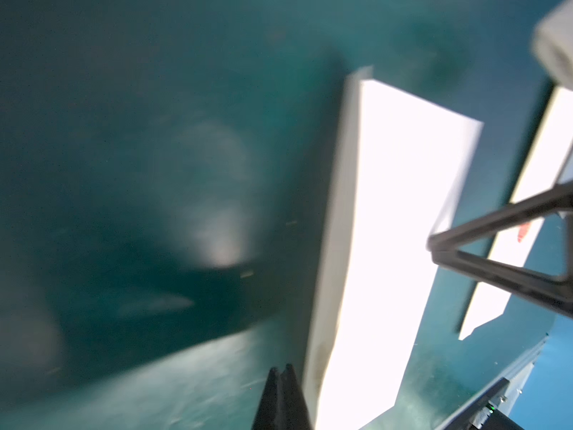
Prompt: how far is point <285, 236> from point <202, 283> in real life
Use centimetres.
Response: Around 3.8 centimeters.

Prompt: Does the gap between the lens and point <196, 292> exceed 20 centimeters? True or false?
Response: False.

Prompt: Between point <370, 387> and point <196, 292>, how far is it? Use centimetres.
Response: Around 16.5 centimeters.

Prompt: Point <173, 261> vs point <285, 236>, which is nearer the lens?
Response: Point <173, 261>.

Prompt: distance point <377, 149> and point <173, 261>
Use centimetres.
Response: Around 10.0 centimeters.

Prompt: What's nearer the camera in this picture, point <202, 283> or point <370, 387>?
Response: Point <202, 283>.

